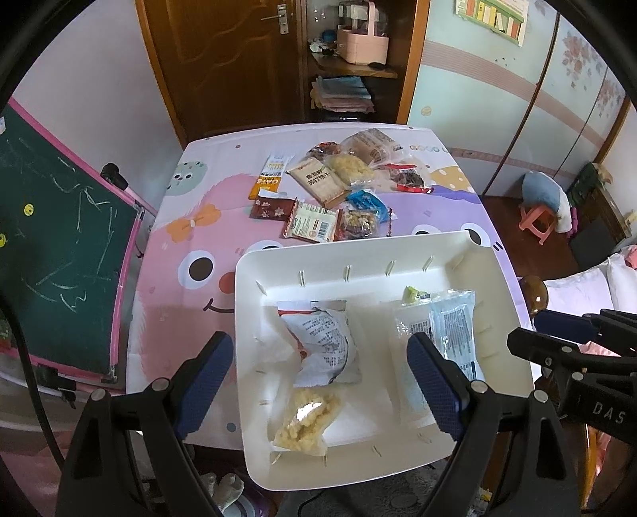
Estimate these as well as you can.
How far is the crumpled white packet at pixel 322,341 from where the picture was taken? Report lengths in centimeters.
Answer:
roughly 23.4cm
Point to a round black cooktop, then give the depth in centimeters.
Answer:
not in view
Farther one, the point at 310,401 or the point at 277,218?
Answer:
the point at 277,218
